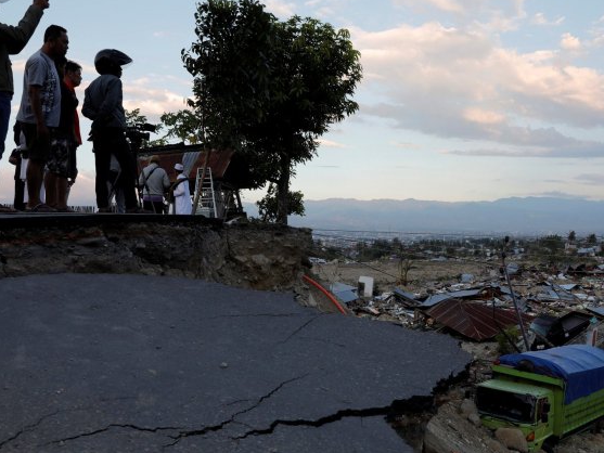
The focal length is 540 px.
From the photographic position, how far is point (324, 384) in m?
2.85

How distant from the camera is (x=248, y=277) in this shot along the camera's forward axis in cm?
670

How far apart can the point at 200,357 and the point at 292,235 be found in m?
4.85

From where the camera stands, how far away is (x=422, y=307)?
11.8m

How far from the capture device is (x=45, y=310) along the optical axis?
3158mm

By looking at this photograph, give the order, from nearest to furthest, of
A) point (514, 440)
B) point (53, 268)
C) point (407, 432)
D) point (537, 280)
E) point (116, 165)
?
point (407, 432)
point (53, 268)
point (514, 440)
point (116, 165)
point (537, 280)

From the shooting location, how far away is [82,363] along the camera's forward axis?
2625 mm

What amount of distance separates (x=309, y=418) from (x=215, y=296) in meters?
1.78

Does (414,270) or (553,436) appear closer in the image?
(553,436)

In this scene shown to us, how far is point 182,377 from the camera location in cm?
269

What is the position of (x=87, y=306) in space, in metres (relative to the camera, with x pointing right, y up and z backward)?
(-1.31, -0.49, -3.36)

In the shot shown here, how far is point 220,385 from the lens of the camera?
8.75 feet

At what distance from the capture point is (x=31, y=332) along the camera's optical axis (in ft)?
9.39

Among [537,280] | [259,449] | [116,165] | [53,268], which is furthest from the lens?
[537,280]

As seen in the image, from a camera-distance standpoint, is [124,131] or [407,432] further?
[124,131]

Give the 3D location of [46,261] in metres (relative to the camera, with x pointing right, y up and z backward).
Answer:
(-1.81, -0.25, -3.91)

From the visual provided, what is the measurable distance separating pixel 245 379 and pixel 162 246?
2.21 m

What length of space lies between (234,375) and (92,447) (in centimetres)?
87

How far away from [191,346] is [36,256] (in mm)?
1534

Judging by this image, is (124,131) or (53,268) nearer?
(53,268)

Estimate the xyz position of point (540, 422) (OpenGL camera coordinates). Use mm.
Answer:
(2435, -1999, -5319)

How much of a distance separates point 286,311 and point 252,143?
1547cm

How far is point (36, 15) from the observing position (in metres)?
4.47
